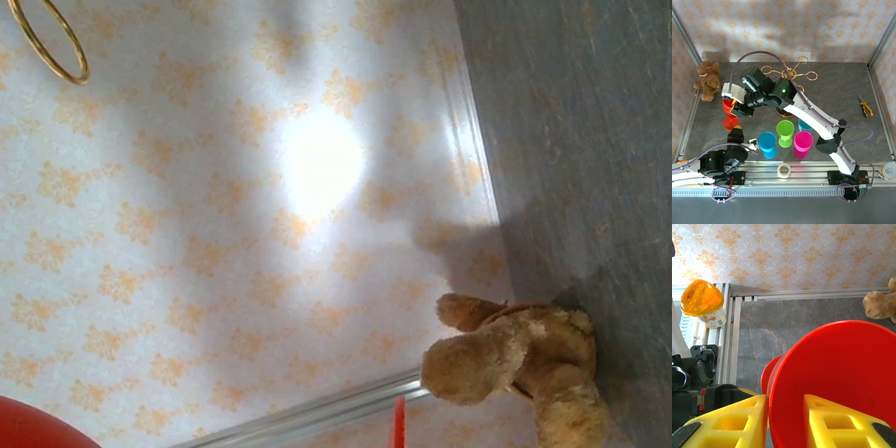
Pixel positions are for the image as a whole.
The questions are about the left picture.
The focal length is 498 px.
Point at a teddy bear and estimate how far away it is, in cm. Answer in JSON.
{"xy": [518, 366], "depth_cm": 45.1}
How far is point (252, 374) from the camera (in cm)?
75.0
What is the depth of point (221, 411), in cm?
76.8
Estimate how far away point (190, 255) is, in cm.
66.9
